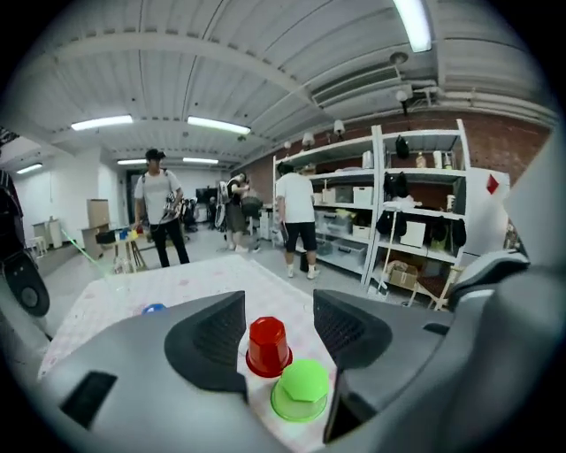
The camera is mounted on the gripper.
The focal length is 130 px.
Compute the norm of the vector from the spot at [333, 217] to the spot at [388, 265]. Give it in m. 0.95
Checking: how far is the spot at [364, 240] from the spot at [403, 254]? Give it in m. 0.64
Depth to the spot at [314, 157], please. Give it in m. 2.23
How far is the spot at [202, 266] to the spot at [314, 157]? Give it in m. 2.44
